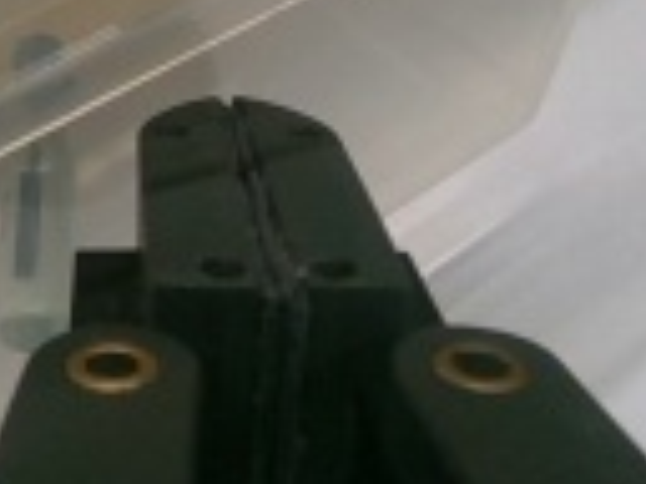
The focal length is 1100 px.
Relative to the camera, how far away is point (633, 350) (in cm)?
17.9

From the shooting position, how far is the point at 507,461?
0.065 m

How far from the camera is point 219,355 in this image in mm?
79

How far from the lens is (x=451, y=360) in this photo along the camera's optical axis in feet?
0.242

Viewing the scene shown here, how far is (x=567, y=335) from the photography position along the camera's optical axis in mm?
179

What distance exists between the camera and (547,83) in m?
0.197

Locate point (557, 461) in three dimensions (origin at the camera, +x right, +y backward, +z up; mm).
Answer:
(12, -65, -12)

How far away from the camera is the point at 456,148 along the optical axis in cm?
18.9

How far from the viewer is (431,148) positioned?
0.181m

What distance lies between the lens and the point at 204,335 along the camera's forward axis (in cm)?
7.8
